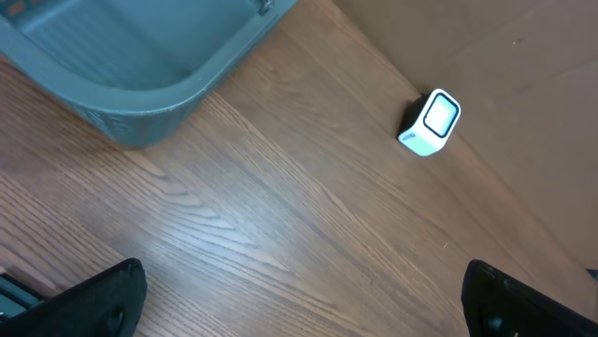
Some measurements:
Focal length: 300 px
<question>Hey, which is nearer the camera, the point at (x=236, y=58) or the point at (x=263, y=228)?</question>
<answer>the point at (x=236, y=58)</answer>
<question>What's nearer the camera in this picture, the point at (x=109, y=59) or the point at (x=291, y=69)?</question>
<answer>the point at (x=109, y=59)</answer>
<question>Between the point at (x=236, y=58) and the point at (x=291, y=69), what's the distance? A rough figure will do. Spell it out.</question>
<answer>twenty-eight centimetres</answer>
